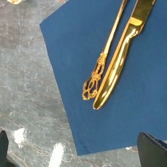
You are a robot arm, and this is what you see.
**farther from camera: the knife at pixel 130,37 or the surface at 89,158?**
The surface at 89,158

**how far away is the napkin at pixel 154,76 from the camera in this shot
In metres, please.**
Approx. 0.249 metres

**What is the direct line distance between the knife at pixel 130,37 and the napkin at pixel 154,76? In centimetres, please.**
Approx. 4.9 centimetres

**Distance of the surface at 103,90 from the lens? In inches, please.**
Approx. 11.2 inches

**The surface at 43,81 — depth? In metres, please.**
Approx. 0.361 metres

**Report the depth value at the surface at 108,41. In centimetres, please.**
Approx. 27.8 centimetres

